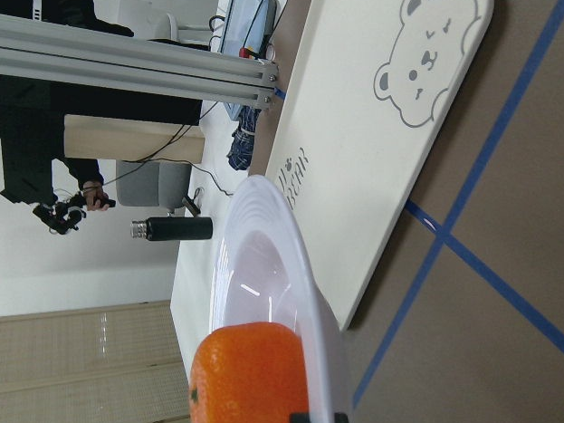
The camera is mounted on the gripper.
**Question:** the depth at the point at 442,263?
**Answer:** 36.0 cm

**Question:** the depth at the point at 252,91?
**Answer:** 60.4 cm

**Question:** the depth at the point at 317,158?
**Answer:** 53.9 cm

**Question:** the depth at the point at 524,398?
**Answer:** 29.4 cm

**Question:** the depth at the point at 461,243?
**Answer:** 34.2 cm

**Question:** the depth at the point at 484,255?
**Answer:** 32.3 cm

